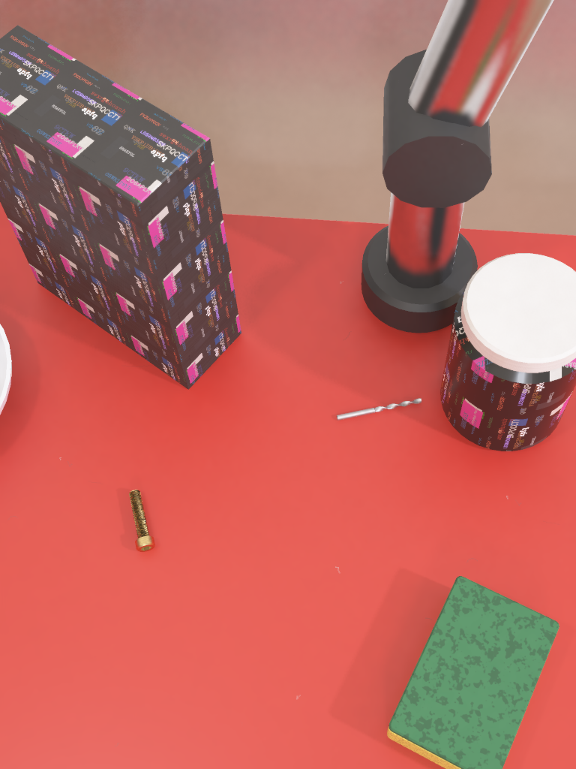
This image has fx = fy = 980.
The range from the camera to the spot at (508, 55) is 50.4 cm.
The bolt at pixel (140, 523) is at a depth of 64.0 cm.
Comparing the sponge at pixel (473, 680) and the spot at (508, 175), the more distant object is the spot at (508, 175).
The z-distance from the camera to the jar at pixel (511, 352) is 56.3 cm.
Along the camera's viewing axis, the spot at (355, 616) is 61.4 cm out.
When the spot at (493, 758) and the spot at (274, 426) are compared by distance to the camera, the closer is the spot at (493, 758).
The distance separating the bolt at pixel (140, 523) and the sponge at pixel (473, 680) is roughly 23.1 cm.
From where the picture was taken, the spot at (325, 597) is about 62.0 cm away.
